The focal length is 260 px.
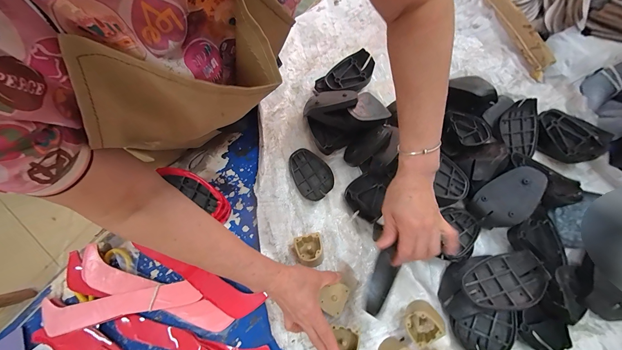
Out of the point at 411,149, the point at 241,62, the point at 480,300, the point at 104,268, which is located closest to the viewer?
the point at 241,62

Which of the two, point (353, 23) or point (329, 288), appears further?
point (353, 23)

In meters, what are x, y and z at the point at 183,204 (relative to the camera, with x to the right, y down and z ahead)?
(-0.165, 0.038, 0.338)

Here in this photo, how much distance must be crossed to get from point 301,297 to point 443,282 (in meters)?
0.25

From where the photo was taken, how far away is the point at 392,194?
1.192ft

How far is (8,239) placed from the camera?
117.7 centimetres

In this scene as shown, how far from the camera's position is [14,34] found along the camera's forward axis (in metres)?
0.15

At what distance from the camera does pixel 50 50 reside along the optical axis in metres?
0.16

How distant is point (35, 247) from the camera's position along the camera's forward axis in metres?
1.15

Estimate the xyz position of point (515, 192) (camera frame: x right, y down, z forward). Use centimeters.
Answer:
(33.8, 2.9, 43.1)

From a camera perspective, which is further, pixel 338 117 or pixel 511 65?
pixel 511 65

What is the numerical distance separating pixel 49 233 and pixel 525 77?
183.6 cm

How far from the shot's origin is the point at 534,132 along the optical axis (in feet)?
1.74

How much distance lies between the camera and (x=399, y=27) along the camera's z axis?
31.1cm

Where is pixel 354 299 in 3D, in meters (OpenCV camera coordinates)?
(0.075, 0.213, 0.447)

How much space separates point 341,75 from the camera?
603 mm

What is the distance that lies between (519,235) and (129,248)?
69.5 cm

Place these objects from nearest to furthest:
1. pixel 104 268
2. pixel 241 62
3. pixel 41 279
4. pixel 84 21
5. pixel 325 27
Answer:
pixel 84 21 < pixel 241 62 < pixel 104 268 < pixel 325 27 < pixel 41 279

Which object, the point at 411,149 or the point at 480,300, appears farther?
the point at 480,300

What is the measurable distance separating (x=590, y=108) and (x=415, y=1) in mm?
522

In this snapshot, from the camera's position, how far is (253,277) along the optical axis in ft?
1.21

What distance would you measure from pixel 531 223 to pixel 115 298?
0.73 m

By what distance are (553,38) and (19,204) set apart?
6.888 feet
